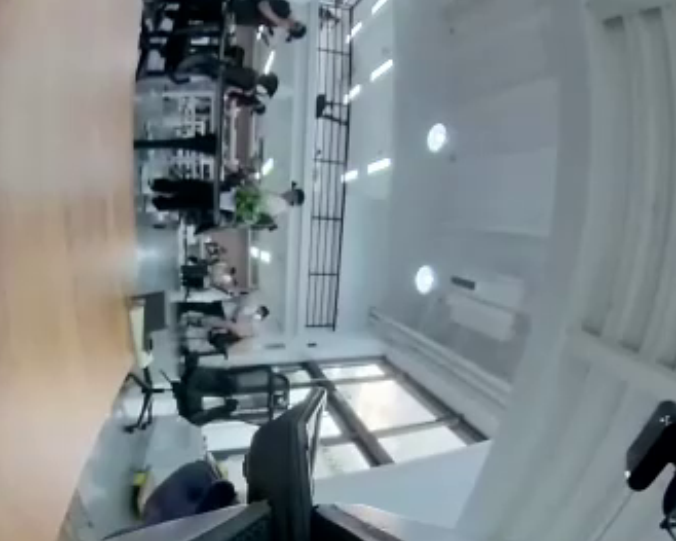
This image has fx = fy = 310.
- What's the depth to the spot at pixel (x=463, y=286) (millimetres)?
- approx. 5585 mm
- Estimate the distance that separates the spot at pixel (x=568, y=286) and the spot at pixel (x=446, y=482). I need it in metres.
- approx. 2.558 m
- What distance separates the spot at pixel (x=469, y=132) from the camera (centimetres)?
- approx. 555.4 cm
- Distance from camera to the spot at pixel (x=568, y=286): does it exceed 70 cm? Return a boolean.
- true
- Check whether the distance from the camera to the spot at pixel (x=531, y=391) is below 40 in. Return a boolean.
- false
